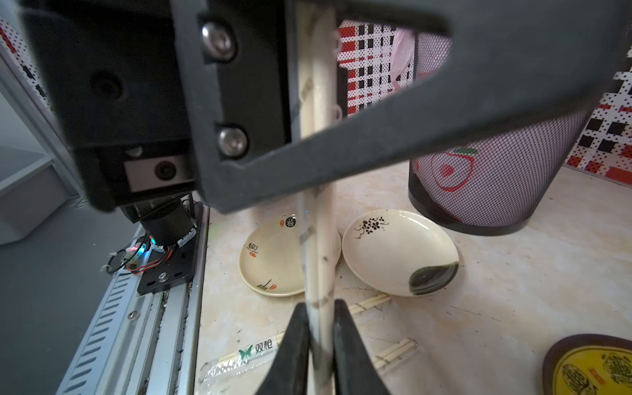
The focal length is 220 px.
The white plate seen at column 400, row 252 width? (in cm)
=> Something like 15.3 cm.
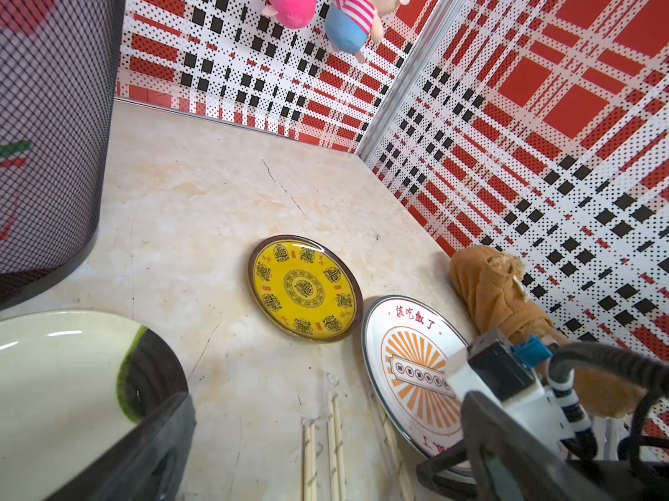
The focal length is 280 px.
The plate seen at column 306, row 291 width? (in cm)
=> Something like 14.4 cm.
